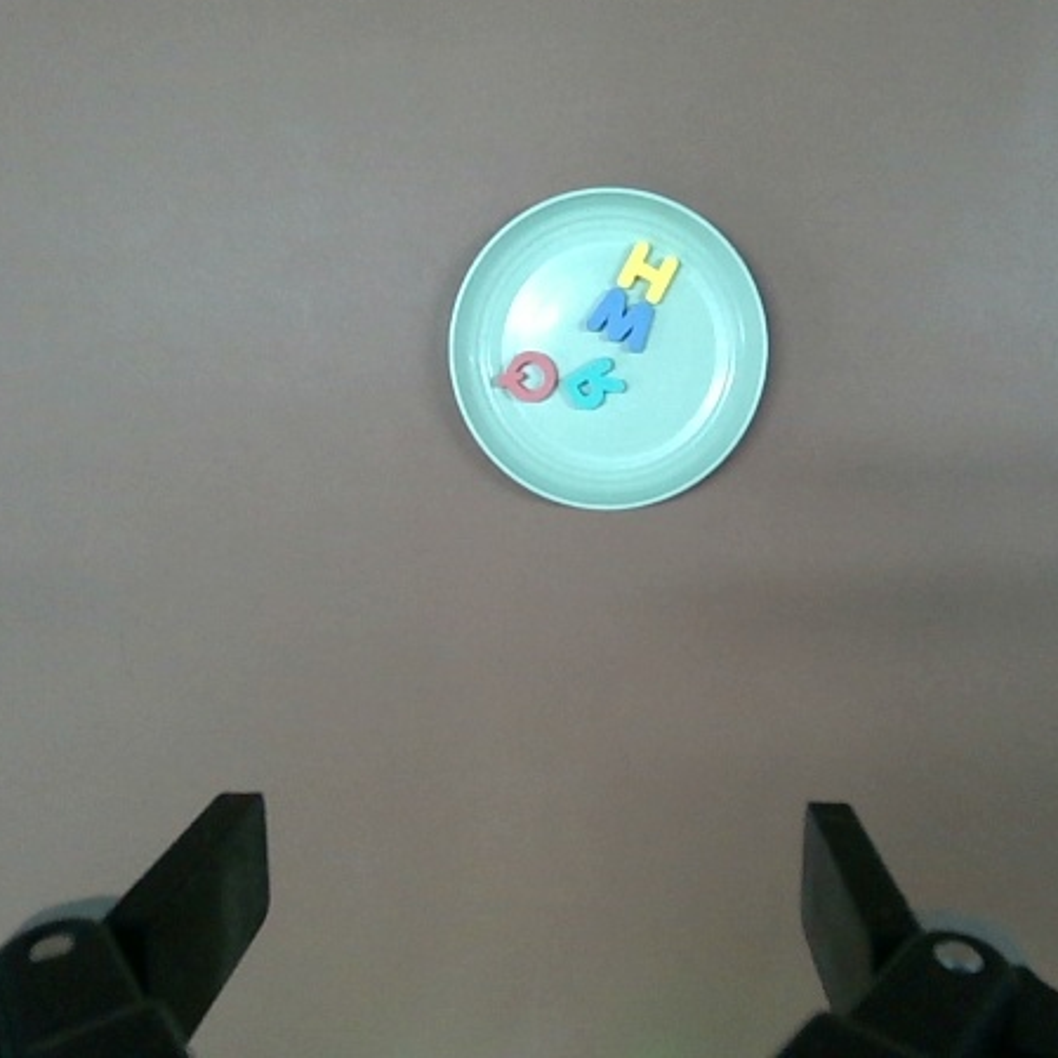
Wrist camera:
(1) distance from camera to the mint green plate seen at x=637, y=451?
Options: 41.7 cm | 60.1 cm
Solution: 60.1 cm
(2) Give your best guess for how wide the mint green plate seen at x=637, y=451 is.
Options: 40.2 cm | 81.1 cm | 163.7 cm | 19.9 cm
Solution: 19.9 cm
